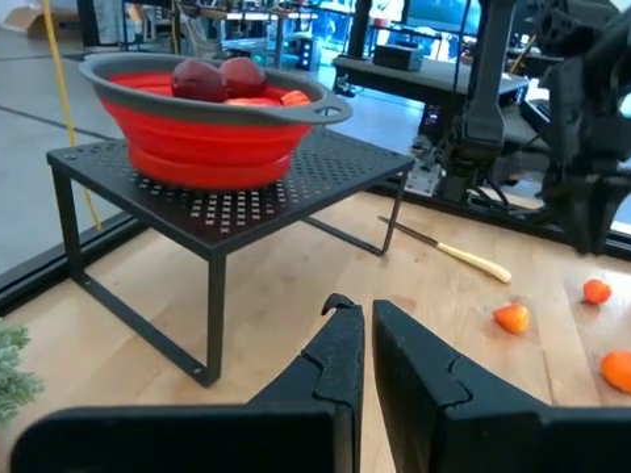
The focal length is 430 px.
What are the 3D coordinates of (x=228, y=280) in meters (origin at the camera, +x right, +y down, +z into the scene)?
(-0.097, 0.049, 0.477)

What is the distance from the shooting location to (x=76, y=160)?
36.8 centimetres

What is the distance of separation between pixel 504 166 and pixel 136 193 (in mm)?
365

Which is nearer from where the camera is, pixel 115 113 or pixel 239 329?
pixel 115 113

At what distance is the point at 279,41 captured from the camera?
4826 mm

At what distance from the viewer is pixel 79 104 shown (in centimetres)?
358.7

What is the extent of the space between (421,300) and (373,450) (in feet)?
0.697

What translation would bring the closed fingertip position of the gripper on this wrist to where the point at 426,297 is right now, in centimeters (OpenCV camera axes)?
(11.8, 5.2, 38.7)

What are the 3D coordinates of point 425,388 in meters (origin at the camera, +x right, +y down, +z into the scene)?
(0.017, 0.023, 0.064)

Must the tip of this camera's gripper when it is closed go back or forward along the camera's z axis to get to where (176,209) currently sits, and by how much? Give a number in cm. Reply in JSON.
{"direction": "forward", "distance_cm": 20.7}

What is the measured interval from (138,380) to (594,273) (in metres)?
0.611

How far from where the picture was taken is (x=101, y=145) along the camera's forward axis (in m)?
0.410

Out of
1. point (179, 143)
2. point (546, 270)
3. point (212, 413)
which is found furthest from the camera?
point (546, 270)

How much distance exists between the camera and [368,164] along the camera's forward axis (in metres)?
0.466

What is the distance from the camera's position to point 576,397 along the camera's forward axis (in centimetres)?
38.7

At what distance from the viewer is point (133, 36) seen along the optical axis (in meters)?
4.612

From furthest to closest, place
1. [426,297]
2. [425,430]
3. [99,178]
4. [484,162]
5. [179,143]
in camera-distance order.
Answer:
[484,162], [426,297], [99,178], [179,143], [425,430]

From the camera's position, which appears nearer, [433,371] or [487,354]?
[433,371]

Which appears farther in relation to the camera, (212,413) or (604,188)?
(604,188)

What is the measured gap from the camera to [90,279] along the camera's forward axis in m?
0.439

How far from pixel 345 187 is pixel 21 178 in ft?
8.787

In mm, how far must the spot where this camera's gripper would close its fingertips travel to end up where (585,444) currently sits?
75

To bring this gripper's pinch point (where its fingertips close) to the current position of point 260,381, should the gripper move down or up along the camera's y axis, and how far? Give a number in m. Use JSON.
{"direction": "down", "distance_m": 0.102}

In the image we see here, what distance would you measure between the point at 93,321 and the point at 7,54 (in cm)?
592.6

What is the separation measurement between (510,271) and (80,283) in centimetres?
52.8

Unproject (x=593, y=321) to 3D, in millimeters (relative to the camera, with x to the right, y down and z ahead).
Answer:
(334, 102, 499)

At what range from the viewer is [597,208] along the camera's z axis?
418 millimetres
